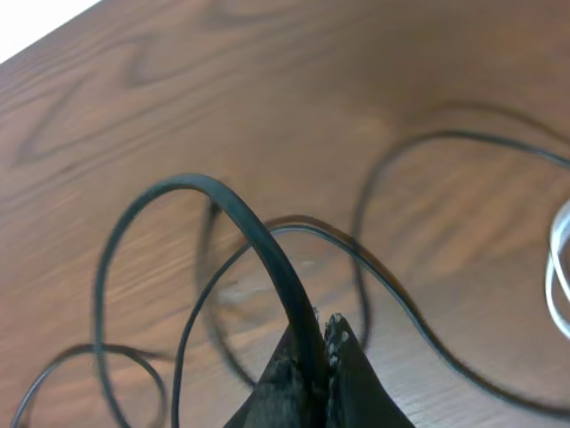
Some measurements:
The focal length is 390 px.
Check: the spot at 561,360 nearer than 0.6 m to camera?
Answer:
Yes.
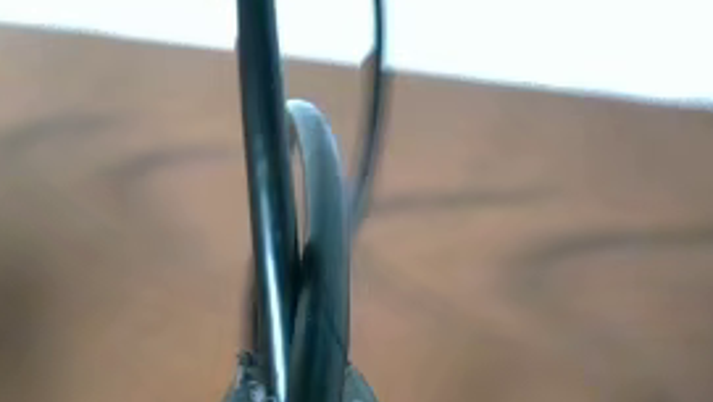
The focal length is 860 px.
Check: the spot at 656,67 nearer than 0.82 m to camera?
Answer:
Yes.
